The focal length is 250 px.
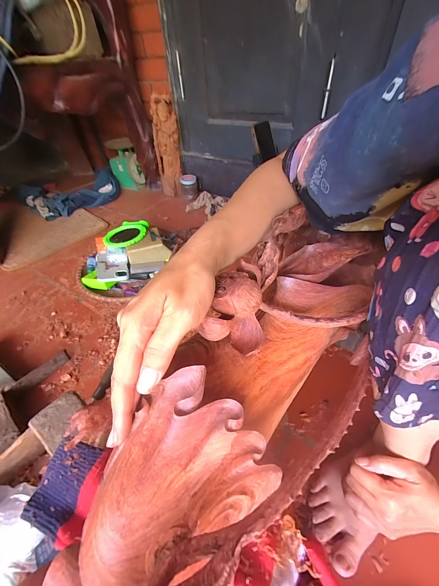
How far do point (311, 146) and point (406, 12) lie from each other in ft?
2.06

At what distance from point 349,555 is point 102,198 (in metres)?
1.27

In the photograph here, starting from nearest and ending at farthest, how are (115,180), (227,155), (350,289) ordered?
(350,289) → (227,155) → (115,180)

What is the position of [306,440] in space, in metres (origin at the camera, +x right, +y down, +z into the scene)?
(0.147, 0.248, 0.423)

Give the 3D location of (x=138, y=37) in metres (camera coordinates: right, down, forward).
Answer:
(-0.273, -0.859, 0.843)

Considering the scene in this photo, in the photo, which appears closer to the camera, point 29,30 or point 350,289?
point 350,289

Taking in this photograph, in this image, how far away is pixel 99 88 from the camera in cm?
83.2

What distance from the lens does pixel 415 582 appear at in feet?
1.00

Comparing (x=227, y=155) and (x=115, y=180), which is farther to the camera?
(x=115, y=180)

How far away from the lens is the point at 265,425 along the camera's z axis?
224mm

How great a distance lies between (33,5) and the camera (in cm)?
64.8

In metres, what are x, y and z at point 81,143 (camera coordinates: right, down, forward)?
(-0.649, -0.699, 1.173)

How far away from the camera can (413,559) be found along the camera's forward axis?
0.32 metres

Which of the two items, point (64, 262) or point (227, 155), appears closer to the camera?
point (64, 262)

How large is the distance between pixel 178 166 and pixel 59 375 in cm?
92.2

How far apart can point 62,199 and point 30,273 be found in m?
0.39

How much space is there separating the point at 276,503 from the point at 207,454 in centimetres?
4.9

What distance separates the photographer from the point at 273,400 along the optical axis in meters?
0.23

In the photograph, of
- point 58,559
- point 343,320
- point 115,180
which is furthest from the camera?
point 115,180

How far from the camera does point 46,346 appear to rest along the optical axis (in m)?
0.58

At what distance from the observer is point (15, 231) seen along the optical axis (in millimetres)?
934

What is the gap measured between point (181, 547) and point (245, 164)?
1.06m

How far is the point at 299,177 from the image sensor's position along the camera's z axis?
0.27 m
